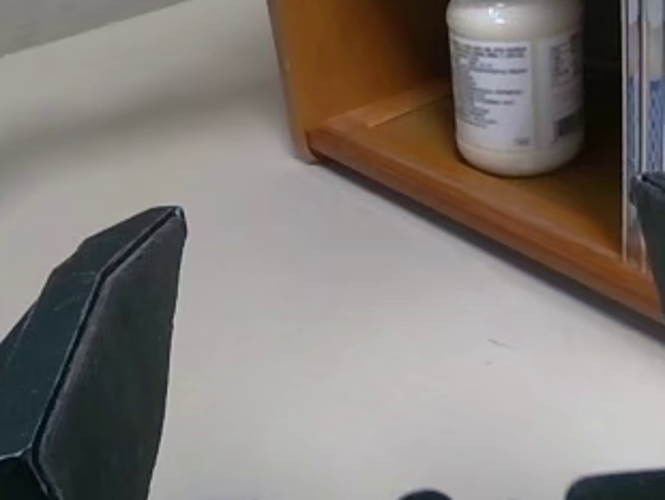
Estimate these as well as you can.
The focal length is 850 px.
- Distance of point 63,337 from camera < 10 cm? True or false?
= true
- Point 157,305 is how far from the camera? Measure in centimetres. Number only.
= 9.8
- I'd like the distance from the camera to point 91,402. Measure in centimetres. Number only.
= 7.7
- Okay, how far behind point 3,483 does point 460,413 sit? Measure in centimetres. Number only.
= 19.5
